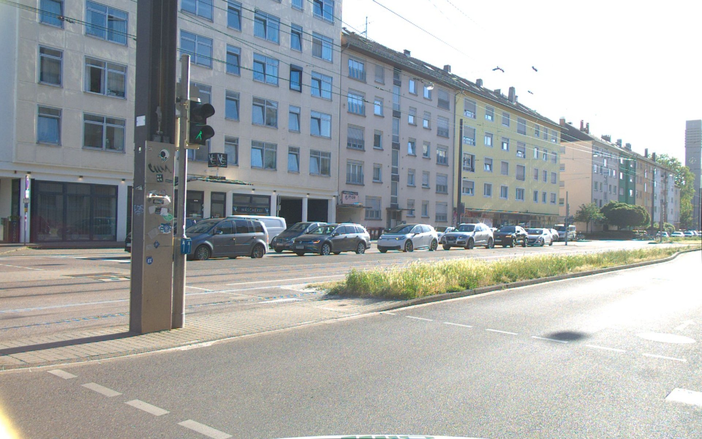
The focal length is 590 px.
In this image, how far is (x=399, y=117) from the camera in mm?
54044

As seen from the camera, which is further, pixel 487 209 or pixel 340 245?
pixel 487 209

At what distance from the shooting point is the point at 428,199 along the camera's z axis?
5804cm

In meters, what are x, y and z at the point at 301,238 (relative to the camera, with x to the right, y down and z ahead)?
(-2.53, 0.97, 26.96)

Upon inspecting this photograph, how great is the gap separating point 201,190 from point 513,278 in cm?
2644

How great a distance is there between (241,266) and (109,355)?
1208 cm

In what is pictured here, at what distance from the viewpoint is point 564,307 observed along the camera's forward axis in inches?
427

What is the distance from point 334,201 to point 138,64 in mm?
39473

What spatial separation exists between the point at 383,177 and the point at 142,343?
46.0 metres

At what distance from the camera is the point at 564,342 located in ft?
25.0

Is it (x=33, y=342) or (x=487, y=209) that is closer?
(x=33, y=342)

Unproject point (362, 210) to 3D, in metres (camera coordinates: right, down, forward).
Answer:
(0.44, -0.45, 49.74)

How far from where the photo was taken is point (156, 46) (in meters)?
7.48

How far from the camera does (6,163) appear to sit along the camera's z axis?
28050mm

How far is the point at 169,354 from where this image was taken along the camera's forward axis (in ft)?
20.6

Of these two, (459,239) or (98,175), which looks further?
(459,239)

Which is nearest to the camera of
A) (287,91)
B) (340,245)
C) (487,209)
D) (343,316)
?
(343,316)

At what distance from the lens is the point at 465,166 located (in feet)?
211

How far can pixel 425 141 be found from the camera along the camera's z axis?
5748 cm

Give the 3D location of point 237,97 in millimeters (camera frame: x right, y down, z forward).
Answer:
(-7862, -7471, 38977)

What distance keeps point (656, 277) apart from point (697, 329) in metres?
10.2

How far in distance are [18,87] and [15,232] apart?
21.6 feet

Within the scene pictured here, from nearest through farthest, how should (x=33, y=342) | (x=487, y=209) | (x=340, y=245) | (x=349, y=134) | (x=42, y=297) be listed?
(x=33, y=342) → (x=42, y=297) → (x=340, y=245) → (x=349, y=134) → (x=487, y=209)
